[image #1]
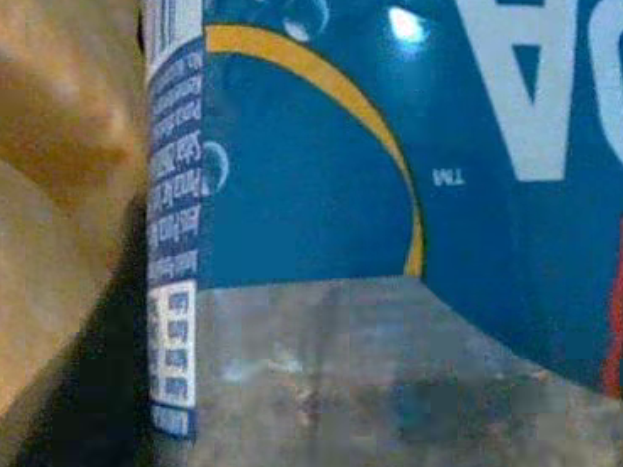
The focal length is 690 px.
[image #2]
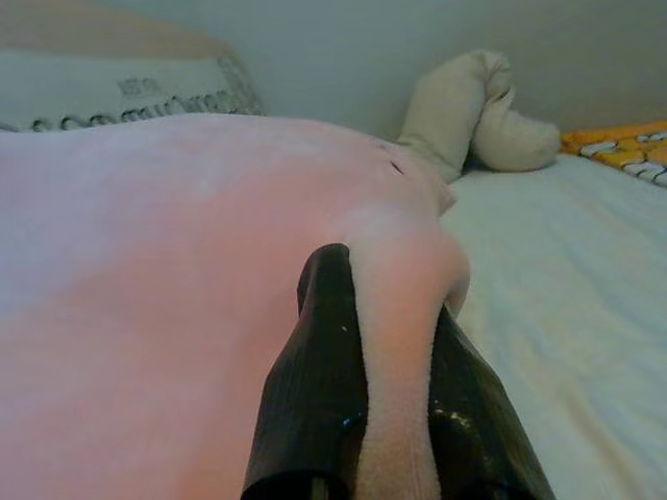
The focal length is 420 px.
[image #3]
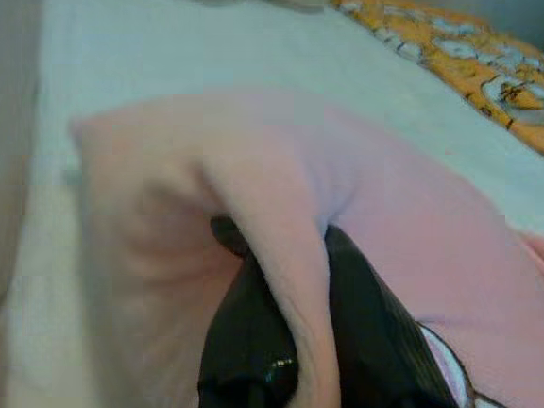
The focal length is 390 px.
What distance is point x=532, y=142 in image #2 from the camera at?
40.0 in.
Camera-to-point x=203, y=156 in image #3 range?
3.6 in.
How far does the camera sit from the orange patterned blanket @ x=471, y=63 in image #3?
36.1 in.
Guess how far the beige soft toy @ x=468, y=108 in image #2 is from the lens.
40.8 in.
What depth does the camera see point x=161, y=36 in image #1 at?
2.9 in.
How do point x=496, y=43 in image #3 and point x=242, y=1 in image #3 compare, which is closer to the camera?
Point x=242, y=1 in image #3.
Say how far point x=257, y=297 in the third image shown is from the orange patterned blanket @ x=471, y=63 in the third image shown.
40.8 in.
